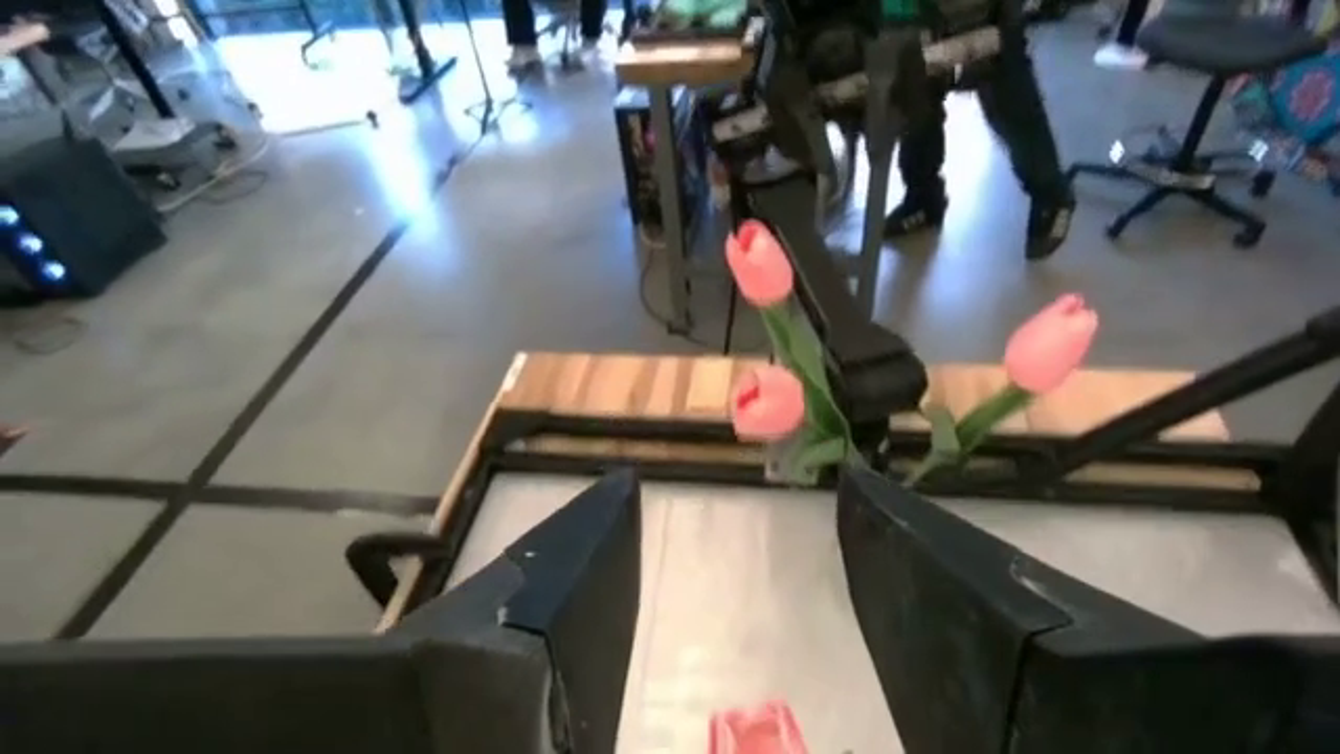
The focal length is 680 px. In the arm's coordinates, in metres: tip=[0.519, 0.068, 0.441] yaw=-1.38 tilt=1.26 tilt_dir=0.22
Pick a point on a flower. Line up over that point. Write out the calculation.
Flower: pixel (769, 390)
Going straight down, the gripper lands: below the image
Error right in the image ≈ 0.021 m
Error up in the image ≈ 0.164 m
Image right, in the arm's axes = (cos(yaw), sin(yaw)) = (cos(-1.38), sin(-1.38)) = (0.190, -0.982)
Image up, in the arm's axes = (-sin(yaw), cos(yaw)) = (0.982, 0.190)
Move = error right · image right + error up · image up = 0.021 · (0.190, -0.982) + 0.164 · (0.982, 0.190) = (0.165, 0.011) m
New position = tip + move = (0.519, 0.068) + (0.165, 0.011) = (0.684, 0.079) m
Distance to move = √(0.165² + 0.011²) = 0.165 m
Lined up to begin with (within 0.02 m)? 0.165 ≥ 0.02, so no
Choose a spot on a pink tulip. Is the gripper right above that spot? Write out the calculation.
Pink tulip: pixel (1050, 342)
Going straight down, the gripper lands: below the image
Error right in the image ≈ 0.148 m
Error up in the image ≈ 0.174 m
Image right, in the arm's axes = (cos(yaw), sin(yaw)) = (cos(-1.38), sin(-1.38)) = (0.190, -0.982)
Image up, in the arm's axes = (-sin(yaw), cos(yaw)) = (0.982, 0.190)
Move = error right · image right + error up · image up = 0.148 · (0.190, -0.982) + 0.174 · (0.982, 0.190) = (0.199, -0.112) m
New position = tip + move = (0.519, 0.068) + (0.199, -0.112) = (0.718, -0.044) m
Distance to move = √(0.199² + (-0.112)²) = 0.228 m
Lined up (within 0.02 m)? 0.228 ≥ 0.02, so no
